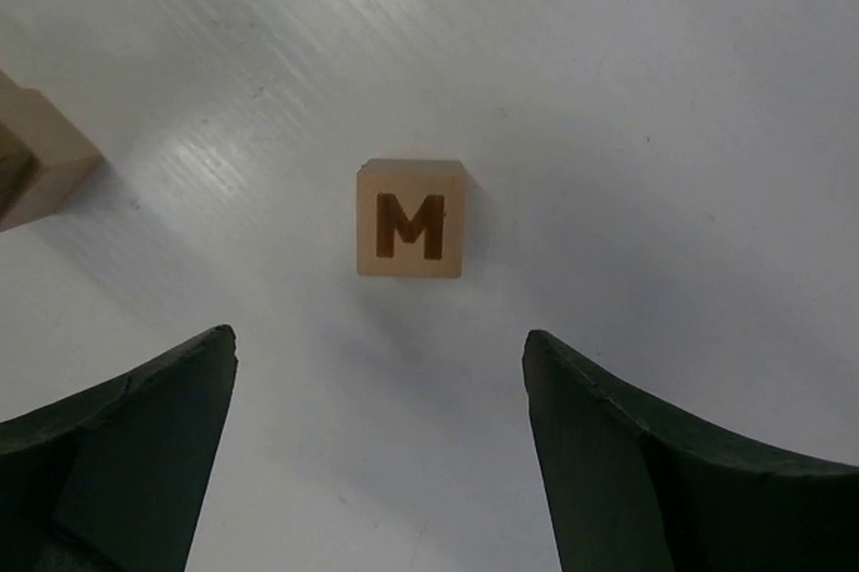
Measured at the fingertips, my distance to the M-marked wood block located at (410, 202) is 3.9 centimetres.
